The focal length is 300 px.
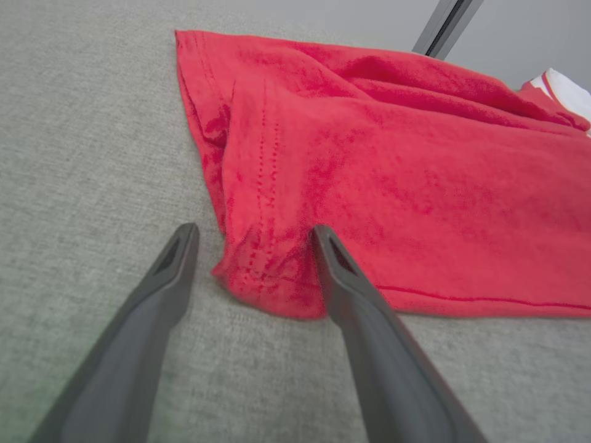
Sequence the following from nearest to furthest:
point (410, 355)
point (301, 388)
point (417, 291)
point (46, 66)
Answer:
1. point (410, 355)
2. point (301, 388)
3. point (417, 291)
4. point (46, 66)

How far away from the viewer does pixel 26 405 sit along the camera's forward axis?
67mm

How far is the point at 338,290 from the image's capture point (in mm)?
81

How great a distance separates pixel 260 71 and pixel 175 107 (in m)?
0.06

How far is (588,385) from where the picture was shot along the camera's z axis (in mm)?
114

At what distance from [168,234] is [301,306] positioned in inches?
2.03

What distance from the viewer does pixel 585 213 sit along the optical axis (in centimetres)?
14.5

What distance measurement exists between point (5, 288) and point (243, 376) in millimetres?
74

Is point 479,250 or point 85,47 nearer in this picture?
point 479,250

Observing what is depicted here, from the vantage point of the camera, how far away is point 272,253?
9.5cm

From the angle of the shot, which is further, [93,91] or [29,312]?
[93,91]

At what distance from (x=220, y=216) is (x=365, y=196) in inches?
2.26

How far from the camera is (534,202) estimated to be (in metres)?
0.14

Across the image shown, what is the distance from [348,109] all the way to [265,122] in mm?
47

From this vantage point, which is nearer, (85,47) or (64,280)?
(64,280)

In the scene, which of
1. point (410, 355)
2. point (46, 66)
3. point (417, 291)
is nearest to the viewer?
point (410, 355)

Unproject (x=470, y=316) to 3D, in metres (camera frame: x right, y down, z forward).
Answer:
(0.064, 0.035, 0.117)

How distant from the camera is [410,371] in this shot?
62mm

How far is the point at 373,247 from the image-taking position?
116 mm

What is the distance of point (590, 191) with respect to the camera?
0.15 metres

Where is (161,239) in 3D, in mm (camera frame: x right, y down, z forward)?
(-46, 6, 100)

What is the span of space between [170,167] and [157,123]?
29 mm

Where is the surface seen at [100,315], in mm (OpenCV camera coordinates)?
(-56, 28, 82)
